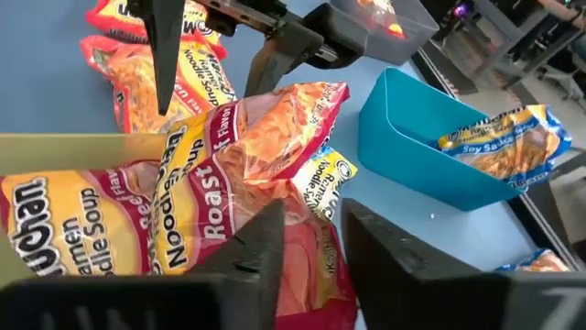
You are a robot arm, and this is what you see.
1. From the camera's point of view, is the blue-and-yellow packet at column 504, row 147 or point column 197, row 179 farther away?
Probably the blue-and-yellow packet at column 504, row 147.
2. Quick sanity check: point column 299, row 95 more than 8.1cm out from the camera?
Yes.
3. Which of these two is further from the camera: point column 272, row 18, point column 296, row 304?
Point column 272, row 18.
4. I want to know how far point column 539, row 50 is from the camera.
The depth is 280.5cm.
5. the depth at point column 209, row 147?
11.9cm from the camera.
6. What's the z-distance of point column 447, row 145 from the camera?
Roughly 39.8cm from the viewpoint.
